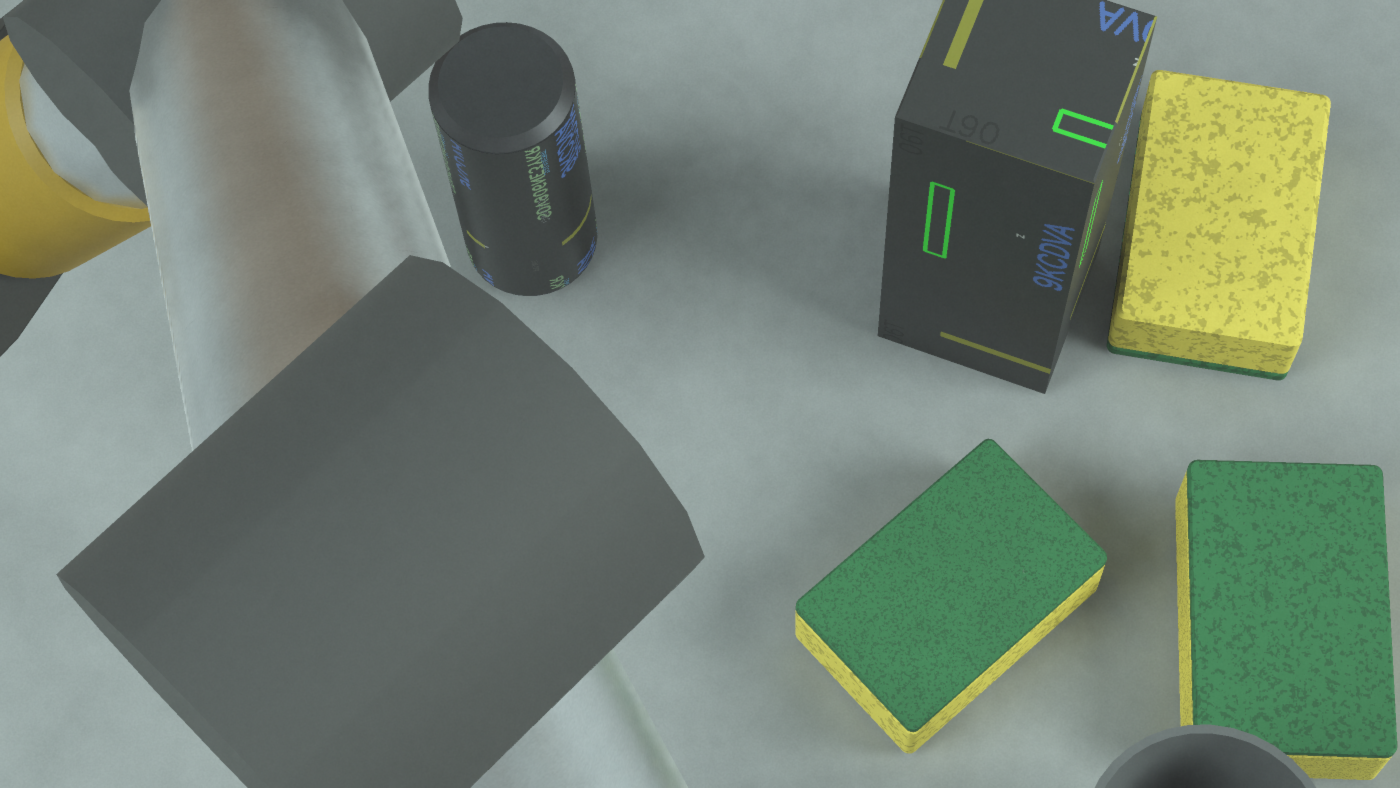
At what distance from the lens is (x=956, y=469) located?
3.378 feet

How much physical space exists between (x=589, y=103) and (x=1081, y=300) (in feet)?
0.712

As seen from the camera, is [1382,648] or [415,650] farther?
[1382,648]

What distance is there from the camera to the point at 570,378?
46.5 cm

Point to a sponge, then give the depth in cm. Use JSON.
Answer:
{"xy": [1220, 225], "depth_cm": 106.4}

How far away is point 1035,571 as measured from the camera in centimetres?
101.4

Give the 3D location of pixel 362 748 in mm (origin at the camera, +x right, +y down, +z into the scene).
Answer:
(-56, 58, 454)

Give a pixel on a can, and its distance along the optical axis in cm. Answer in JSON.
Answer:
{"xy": [515, 157], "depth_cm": 98.6}

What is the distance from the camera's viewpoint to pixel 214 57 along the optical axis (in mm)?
615

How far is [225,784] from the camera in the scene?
3.384 ft

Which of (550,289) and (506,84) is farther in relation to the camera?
(550,289)

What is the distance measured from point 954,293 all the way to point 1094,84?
0.131 meters

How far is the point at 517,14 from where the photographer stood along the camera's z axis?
1151mm

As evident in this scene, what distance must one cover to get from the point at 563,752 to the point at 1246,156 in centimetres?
63.3

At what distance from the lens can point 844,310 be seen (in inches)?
43.16

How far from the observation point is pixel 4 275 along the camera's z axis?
0.807 m

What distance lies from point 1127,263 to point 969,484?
110 millimetres

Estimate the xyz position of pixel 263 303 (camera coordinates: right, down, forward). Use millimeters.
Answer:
(-83, -17, 521)

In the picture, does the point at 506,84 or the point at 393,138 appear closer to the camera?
the point at 393,138
